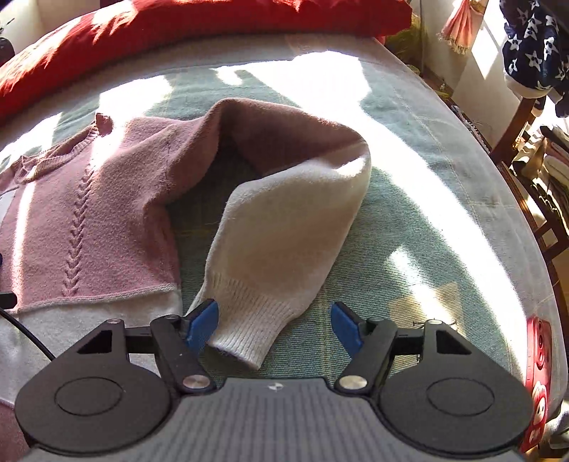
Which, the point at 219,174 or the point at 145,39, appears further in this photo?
the point at 145,39

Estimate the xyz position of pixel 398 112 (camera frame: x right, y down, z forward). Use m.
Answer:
(0.171, -0.184, 0.308)

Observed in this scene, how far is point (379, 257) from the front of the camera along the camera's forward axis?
203mm

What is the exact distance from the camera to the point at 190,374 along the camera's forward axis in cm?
6.1

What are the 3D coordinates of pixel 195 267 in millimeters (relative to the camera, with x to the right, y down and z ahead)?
(-61, 18, 195)

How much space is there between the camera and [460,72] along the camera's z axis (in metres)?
1.077

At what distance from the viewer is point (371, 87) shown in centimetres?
33.7

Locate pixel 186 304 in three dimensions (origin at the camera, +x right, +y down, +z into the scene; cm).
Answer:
(-6.4, 4.4, 18.0)

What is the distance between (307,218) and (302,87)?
244 mm

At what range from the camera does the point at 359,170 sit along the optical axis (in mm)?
204

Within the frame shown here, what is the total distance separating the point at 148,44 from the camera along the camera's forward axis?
0.408 m

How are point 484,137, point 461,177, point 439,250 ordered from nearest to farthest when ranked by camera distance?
point 439,250
point 461,177
point 484,137

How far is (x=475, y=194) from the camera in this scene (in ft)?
0.803

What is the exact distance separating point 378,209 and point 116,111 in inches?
15.04

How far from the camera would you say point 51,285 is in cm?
17.4

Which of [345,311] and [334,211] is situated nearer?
[345,311]

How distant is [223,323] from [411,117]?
0.346 m

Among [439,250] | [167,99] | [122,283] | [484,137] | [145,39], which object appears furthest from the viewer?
[484,137]

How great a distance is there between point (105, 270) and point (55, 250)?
0.076 meters

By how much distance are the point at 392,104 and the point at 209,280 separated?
341mm

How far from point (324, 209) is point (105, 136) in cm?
28.4

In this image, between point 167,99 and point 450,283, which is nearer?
point 450,283

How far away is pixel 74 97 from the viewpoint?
1.220ft
